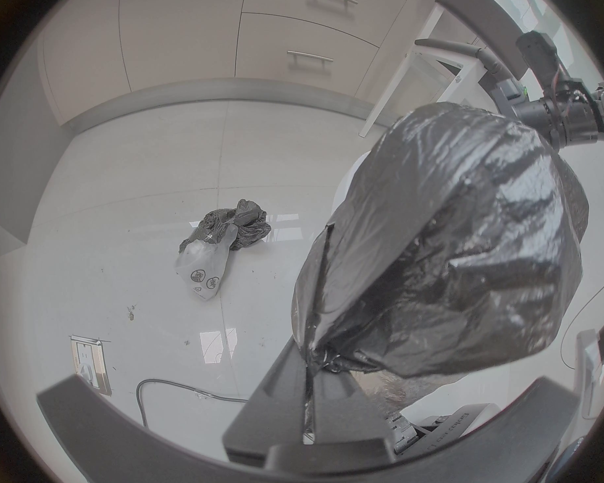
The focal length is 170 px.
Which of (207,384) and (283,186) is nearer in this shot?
(207,384)

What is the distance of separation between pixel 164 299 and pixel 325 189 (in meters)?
0.449

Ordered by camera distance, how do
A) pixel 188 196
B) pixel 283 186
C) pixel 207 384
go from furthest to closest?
pixel 283 186
pixel 188 196
pixel 207 384

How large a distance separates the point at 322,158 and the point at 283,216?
0.250 meters

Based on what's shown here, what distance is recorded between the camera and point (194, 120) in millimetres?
436

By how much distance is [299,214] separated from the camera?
1.298 ft

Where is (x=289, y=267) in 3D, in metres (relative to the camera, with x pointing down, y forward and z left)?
(0.053, 0.343, 0.026)

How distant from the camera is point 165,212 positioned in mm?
313

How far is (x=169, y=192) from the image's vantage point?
33.1 cm

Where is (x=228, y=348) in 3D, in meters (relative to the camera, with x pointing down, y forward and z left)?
(0.189, 0.255, 0.131)

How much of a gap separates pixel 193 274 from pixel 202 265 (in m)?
0.021

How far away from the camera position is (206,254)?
23.8 centimetres

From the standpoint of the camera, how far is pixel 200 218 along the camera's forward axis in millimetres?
330

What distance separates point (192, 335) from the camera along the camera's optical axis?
0.246 meters

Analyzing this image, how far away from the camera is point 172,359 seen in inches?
8.57

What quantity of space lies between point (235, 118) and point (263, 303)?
1.905ft

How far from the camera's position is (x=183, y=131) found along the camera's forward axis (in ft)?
1.335

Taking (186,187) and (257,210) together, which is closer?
(257,210)

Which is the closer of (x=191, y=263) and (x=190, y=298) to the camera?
(x=191, y=263)

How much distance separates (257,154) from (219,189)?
156mm

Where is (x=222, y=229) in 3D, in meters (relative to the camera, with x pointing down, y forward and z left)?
(-0.020, 0.259, 0.128)

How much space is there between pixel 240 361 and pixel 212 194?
1.150 ft

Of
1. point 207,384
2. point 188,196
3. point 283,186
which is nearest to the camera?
point 207,384
